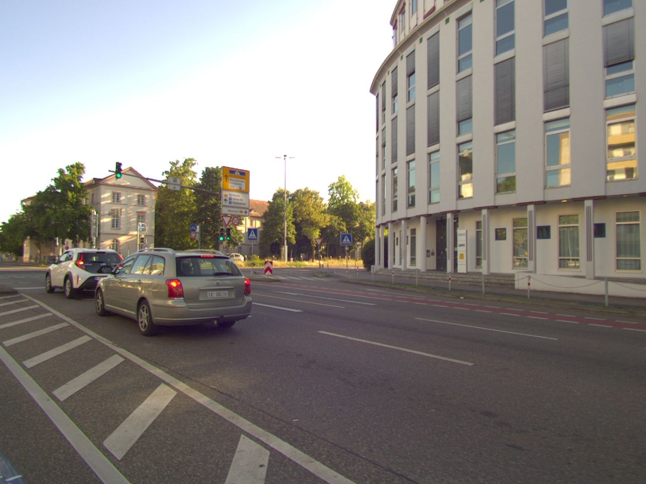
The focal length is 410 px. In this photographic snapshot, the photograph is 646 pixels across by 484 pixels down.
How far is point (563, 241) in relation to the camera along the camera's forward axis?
68.2 ft

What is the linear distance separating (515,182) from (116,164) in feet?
67.4

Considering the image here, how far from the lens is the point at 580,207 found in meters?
20.2

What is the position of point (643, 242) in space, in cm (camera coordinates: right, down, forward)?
(1402, 3, 1855)

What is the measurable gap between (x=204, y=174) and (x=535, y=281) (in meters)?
58.1

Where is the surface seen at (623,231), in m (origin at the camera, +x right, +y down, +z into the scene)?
(13.63, -0.48, 19.20)

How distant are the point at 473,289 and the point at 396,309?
9.88 meters

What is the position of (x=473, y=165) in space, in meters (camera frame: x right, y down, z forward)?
(9.18, -4.58, 25.35)

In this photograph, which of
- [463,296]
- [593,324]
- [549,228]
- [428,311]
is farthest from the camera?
[549,228]

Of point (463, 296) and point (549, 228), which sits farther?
point (549, 228)

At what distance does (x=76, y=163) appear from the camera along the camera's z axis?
62106mm

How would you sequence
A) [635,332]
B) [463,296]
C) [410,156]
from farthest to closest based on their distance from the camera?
1. [410,156]
2. [463,296]
3. [635,332]

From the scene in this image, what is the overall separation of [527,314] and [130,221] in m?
66.7

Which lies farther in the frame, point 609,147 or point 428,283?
point 428,283

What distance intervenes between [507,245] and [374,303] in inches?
519

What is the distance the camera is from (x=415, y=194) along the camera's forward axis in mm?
27078

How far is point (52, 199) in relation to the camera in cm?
6237

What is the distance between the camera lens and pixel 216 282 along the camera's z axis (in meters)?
6.67

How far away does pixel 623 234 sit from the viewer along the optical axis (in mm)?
19138

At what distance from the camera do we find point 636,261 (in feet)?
61.8

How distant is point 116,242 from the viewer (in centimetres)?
6462

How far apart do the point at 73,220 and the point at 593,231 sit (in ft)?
215

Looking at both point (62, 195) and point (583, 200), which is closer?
point (583, 200)
